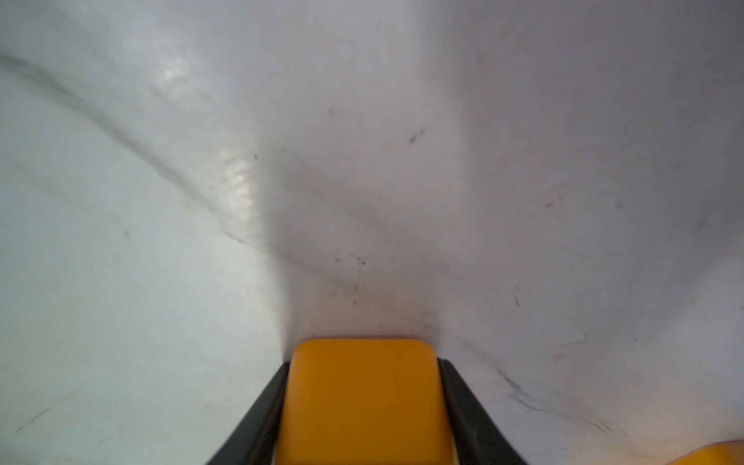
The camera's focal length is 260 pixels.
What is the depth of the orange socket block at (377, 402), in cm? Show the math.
Real size ≈ 4.6 cm
Endpoints: (284, 402), (444, 402)
Size in pixels = 444 - 284 = 160 px
Depth = focal length × real size / size in pixels = 260 × 4.6 / 160 = 7.5 cm
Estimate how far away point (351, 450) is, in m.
0.068
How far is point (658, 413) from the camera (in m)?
0.140
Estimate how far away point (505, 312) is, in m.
0.085
